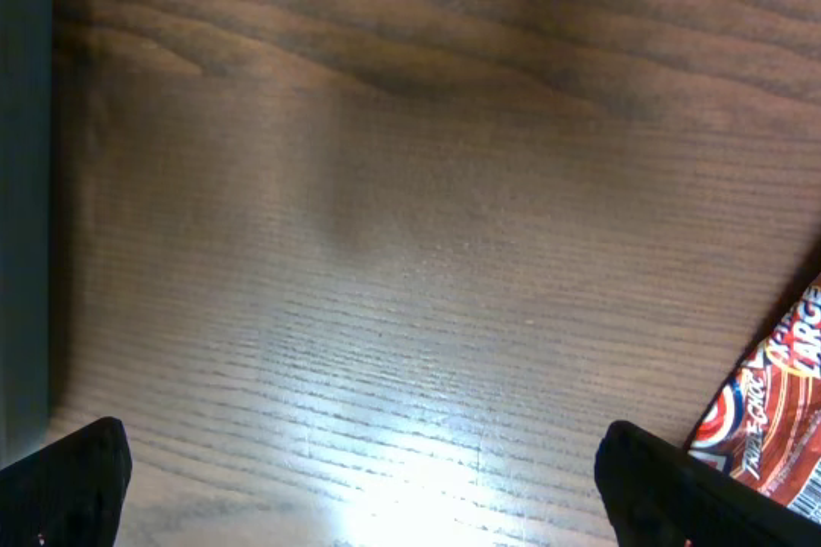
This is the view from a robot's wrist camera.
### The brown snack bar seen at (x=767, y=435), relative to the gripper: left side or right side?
Right

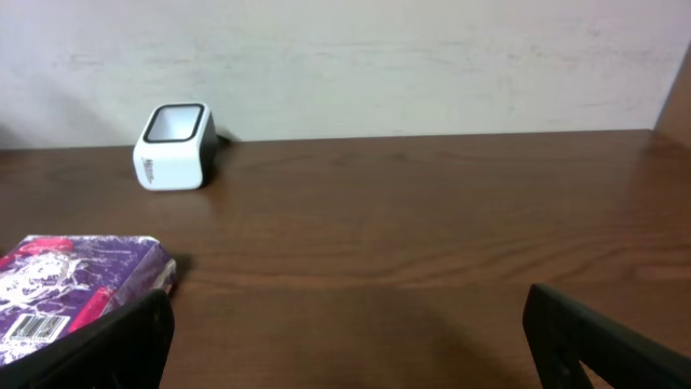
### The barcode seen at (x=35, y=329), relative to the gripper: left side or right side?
Left

